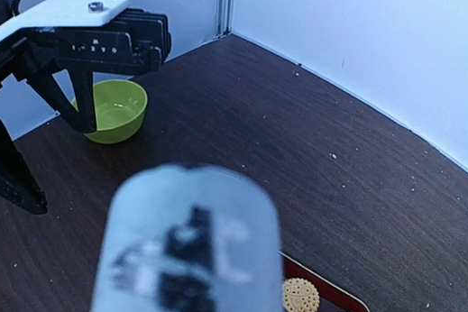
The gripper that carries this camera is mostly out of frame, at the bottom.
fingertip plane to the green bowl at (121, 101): 387 millimetres
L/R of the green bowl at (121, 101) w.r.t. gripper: left
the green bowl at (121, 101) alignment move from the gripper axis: 117 millimetres left, 44 millimetres down
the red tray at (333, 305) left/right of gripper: right
